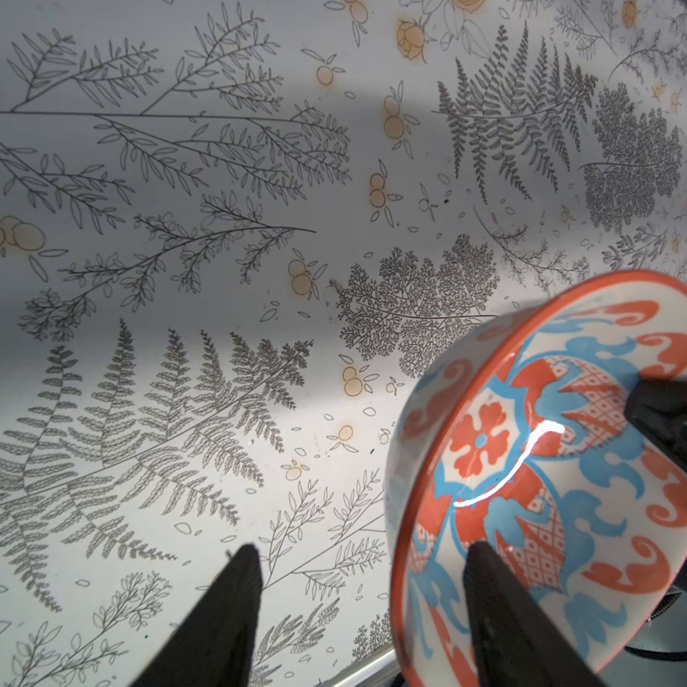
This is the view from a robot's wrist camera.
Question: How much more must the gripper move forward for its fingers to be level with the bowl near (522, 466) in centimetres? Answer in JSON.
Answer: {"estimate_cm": 5.2}

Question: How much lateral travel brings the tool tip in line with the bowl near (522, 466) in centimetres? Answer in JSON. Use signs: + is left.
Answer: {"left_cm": -6.4}

